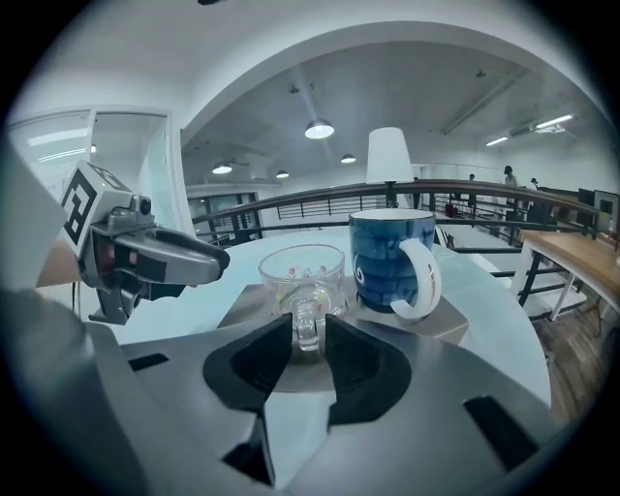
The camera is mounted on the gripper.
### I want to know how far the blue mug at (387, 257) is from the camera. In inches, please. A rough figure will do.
Around 4 inches.

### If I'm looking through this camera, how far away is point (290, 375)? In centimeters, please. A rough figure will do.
That's 10 centimeters.

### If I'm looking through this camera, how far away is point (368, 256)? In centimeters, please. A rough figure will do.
It's about 11 centimeters away.

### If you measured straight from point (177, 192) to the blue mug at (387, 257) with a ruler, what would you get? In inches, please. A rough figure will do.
Roughly 80 inches.

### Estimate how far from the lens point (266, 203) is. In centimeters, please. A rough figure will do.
About 107 centimeters.

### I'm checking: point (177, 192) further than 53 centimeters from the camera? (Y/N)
Y

